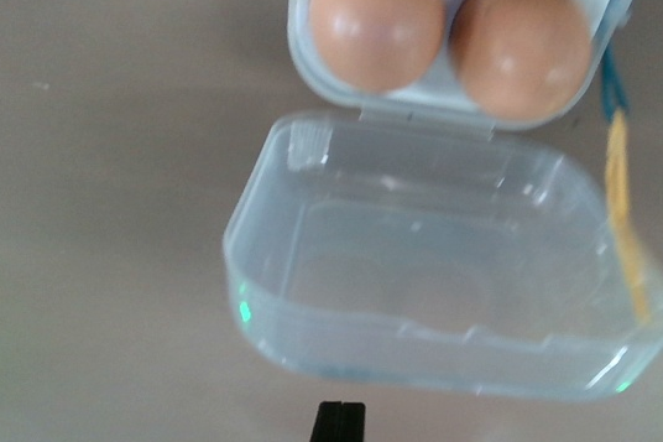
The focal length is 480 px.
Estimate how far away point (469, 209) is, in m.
0.233
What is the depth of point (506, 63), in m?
0.144
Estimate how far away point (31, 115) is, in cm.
20.4
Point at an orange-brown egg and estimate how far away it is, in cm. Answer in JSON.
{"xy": [376, 1], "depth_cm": 13.7}
